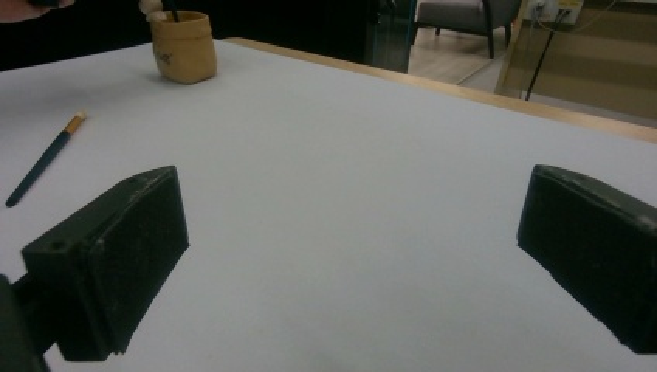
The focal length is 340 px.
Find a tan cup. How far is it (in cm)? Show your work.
Position in the image: (183, 42)
Edge pixels: (154, 53), (213, 41)
Size in pixels = sqrt((213 - 154)**2 + (53 - 41)**2) = 60 px
Actual size ~ 7.9 cm
Distance = focal length * actual size / size in pixels = 340 * 7.9 / 60 = 44.8 cm
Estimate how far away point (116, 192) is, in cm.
7.4
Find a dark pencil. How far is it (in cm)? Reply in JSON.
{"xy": [61, 141], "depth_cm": 31.1}
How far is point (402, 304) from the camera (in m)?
0.18
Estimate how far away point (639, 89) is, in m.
1.19
